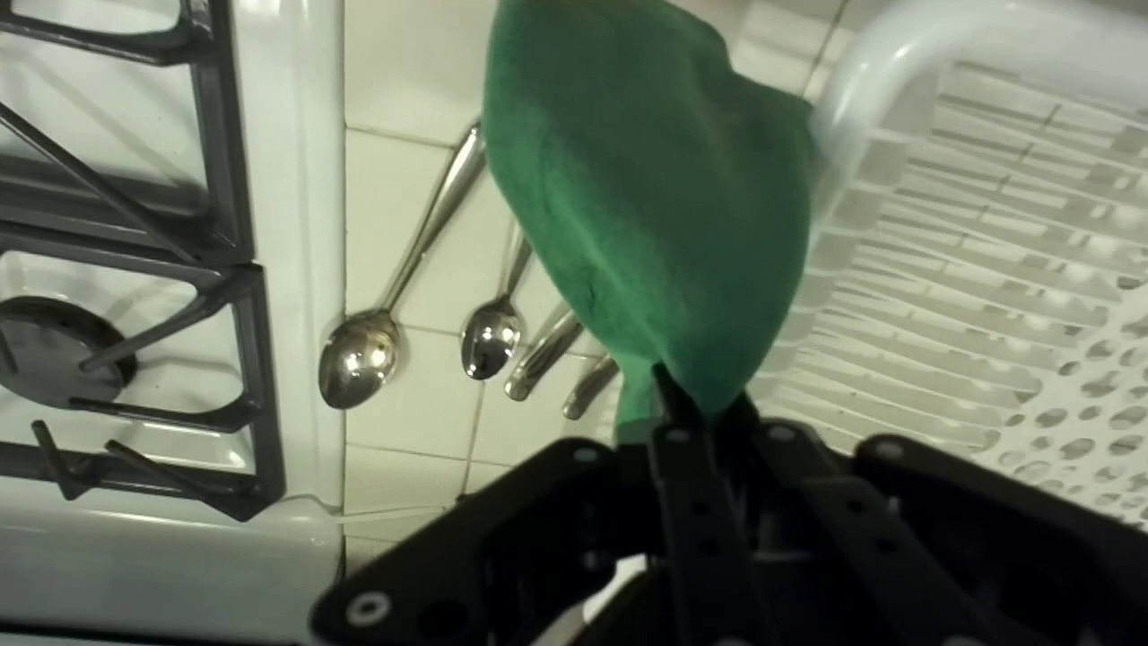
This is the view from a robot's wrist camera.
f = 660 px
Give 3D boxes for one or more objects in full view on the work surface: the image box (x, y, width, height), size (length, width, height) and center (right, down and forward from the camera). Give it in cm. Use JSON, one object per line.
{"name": "metal spoon", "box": [461, 236, 71, 144], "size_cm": [7.9, 2.8, 2.0], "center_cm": [-3.7, -0.4, 35.2]}
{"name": "metal spoon", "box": [318, 121, 167, 288], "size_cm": [17.3, 3.6, 2.7], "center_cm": [-8.9, -2.1, 33.6]}

